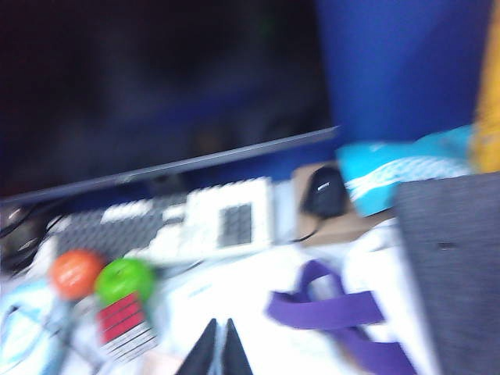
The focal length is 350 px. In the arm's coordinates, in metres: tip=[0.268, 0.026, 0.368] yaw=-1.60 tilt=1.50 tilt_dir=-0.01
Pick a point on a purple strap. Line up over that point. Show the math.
Purple strap: at (337, 316)
Going straight down, the gripper lands: below the image
Error right in the image: about 0.021 m
Error up in the image: about 0.172 m
Image right, in the arm's axes = (cos(yaw), sin(yaw)) = (cos(-1.60), sin(-1.60)) = (-0.029, -1.000)
Image up, in the arm's axes = (-sin(yaw), cos(yaw)) = (1.000, -0.029)
Move = error right * image right + error up * image up = 0.021 * (-0.029, -1.000) + 0.172 * (1.000, -0.029) = (0.171, -0.026) m
Goal = tip + move = (0.268, 0.026) + (0.171, -0.026) = (0.439, 0.000) m
Distance to move = sqrt(0.171^2 + (-0.026)^2) = 0.173 m
Lined up before moving (within 0.02 m)? 0.173 >= 0.02, so no
